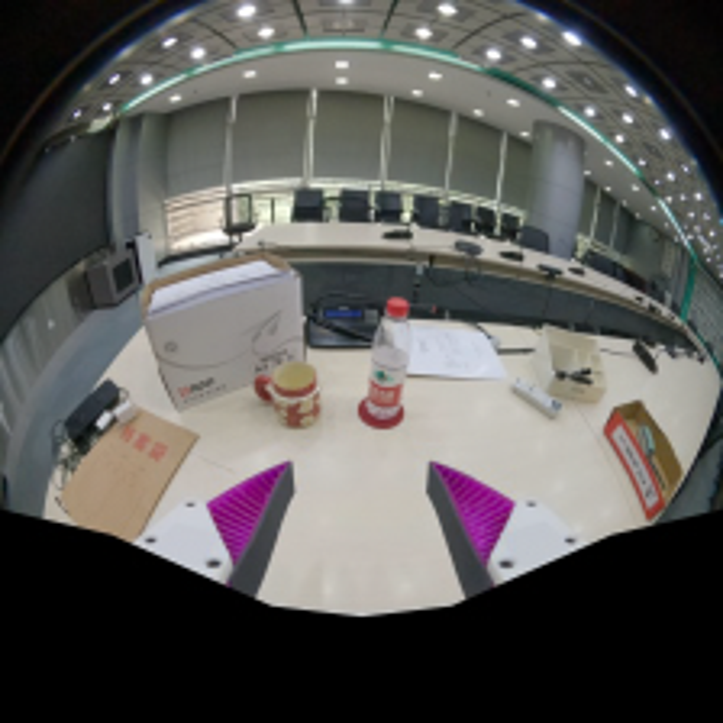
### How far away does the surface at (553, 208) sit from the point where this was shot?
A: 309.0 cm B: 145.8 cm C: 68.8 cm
A

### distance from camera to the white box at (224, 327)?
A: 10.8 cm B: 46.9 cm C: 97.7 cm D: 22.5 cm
B

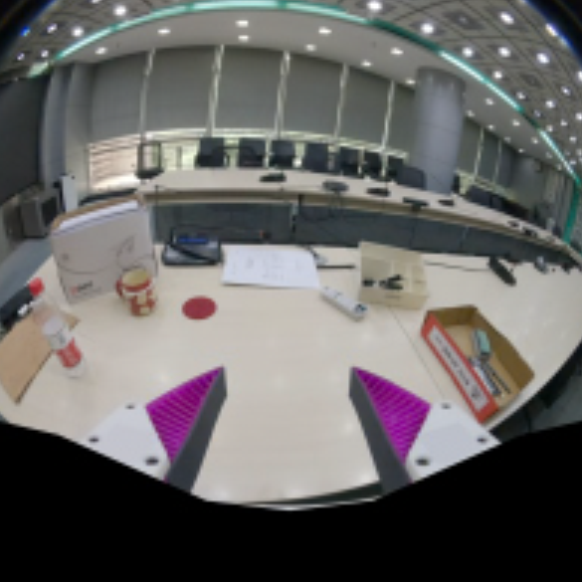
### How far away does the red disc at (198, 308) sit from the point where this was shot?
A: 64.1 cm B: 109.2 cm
A

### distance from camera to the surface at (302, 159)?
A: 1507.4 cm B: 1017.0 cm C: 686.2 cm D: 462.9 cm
D

